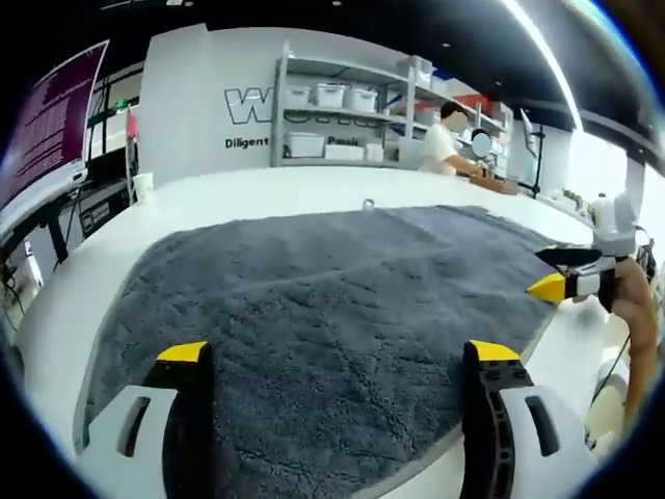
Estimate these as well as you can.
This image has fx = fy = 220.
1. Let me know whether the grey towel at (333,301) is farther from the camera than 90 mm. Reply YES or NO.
YES
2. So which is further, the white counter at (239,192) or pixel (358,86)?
The more distant is pixel (358,86).
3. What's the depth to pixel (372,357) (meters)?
The depth is 0.118 m.
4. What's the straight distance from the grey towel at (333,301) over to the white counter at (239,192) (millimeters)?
roughly 446 mm
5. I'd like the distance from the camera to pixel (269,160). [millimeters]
I'd say 2451 mm.
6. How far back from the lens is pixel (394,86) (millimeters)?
Its depth is about 2374 mm.
